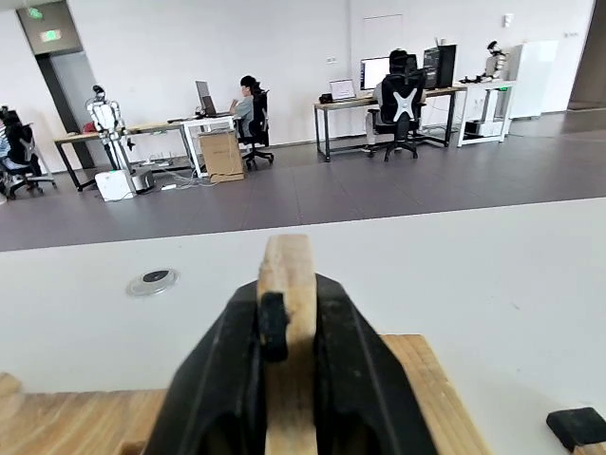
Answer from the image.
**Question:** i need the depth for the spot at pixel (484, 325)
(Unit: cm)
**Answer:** 22 cm.

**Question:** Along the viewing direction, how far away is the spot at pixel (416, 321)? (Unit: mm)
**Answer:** 230 mm.

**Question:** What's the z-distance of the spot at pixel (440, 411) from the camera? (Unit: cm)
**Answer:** About 14 cm.

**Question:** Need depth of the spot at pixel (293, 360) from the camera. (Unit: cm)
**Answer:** The depth is 6 cm.

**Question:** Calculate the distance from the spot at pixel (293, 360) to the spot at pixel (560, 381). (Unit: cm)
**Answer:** Estimated: 21 cm.

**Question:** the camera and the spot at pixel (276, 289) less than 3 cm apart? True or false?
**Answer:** false

